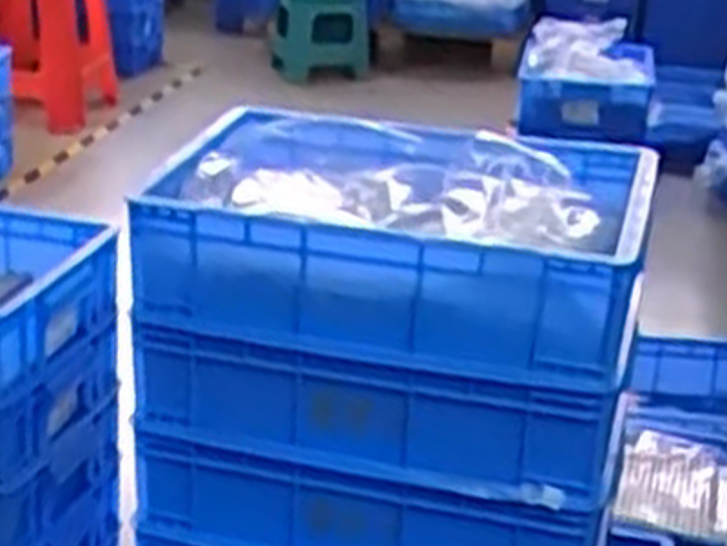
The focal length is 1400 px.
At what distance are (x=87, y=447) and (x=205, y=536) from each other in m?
0.447

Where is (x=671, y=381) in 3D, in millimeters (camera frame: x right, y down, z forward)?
(508, 180, 2397)

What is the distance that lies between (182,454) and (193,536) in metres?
0.082

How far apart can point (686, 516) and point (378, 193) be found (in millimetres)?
826

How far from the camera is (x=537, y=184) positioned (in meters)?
1.188

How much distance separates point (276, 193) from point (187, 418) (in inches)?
8.68

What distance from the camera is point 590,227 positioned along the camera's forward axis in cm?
114.6

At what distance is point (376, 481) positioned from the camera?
1153mm

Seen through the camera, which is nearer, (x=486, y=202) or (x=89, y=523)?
(x=486, y=202)

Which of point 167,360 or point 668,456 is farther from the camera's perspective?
point 668,456

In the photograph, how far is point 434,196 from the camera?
1.223 metres

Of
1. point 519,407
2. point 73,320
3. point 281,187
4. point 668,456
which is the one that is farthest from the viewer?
point 668,456

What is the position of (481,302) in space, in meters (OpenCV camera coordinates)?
(0.088, 0.022, 1.077)

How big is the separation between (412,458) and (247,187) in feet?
0.946

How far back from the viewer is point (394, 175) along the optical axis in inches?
50.69

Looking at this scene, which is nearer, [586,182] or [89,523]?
[586,182]

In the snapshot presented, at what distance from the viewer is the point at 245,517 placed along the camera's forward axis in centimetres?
120.0

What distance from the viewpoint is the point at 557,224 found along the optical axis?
44.72 inches

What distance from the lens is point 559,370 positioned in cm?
107.4

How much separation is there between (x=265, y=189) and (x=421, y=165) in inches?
5.80

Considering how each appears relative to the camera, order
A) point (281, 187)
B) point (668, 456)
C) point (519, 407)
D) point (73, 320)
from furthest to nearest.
point (668, 456), point (73, 320), point (281, 187), point (519, 407)

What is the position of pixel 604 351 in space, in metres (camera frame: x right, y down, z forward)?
(0.177, 0.058, 1.064)

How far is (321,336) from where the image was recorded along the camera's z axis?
1128 mm
